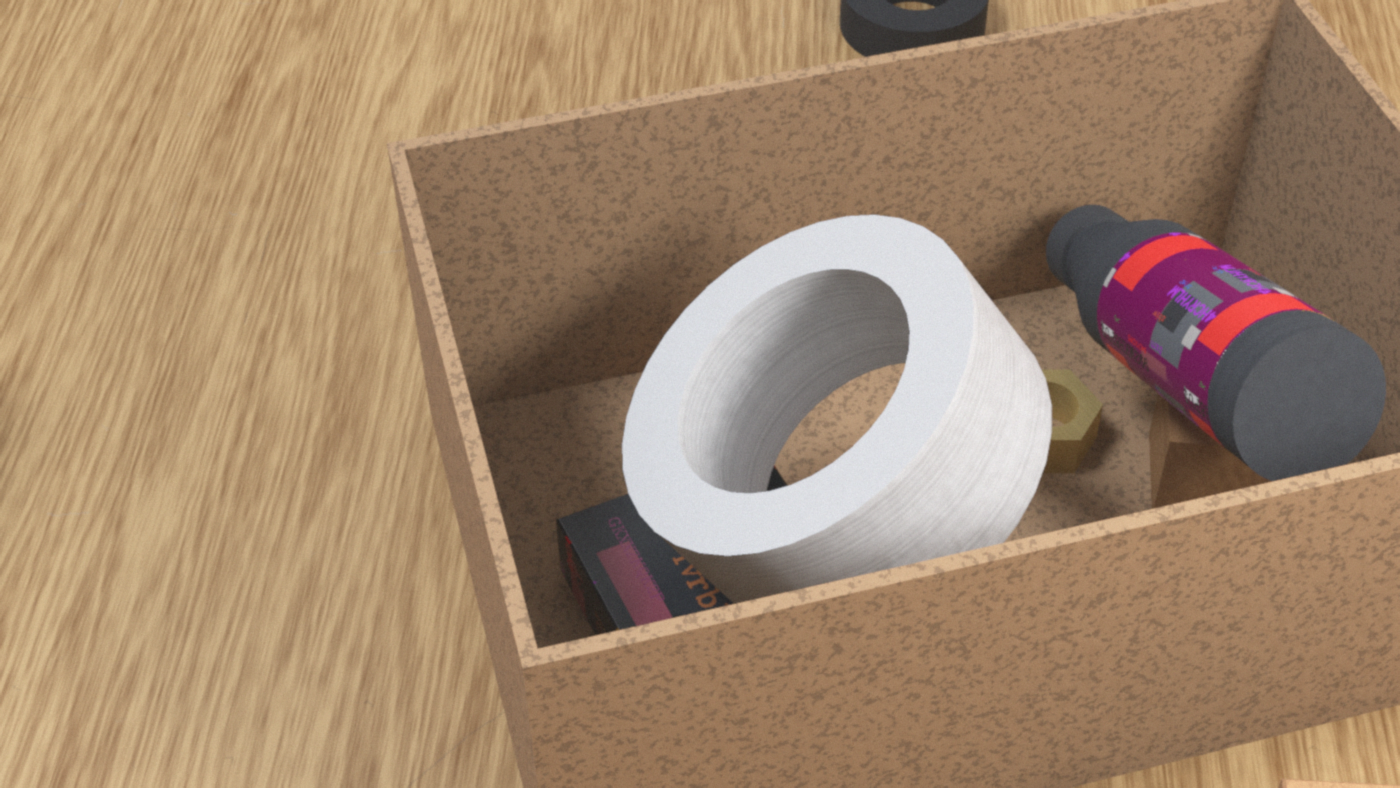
Measure point [246, 31] to the bottle at [1221, 341], straight line. (Unit: centimetres) Number only. Answer: 46.0
Measure point [570, 199] to point [888, 470], straight line. (Unit: centimetres) Number only. Answer: 16.7
Measure point [818, 337] to point [1146, 330], straight line. (Unit: centimetres) Number only. Answer: 9.8
Measure point [945, 553] to point [526, 82], straight line. (Unit: centimetres) Number only. Answer: 35.4
Which has the lower depth value, point [246, 31] or point [888, 470]? Answer: point [888, 470]
distance from camera to the bottle at [1221, 341]? (Unit: centimetres) Number only. Answer: 55.7
the depth at point [818, 337]? (Unit: centimetres) Number only. Answer: 59.9
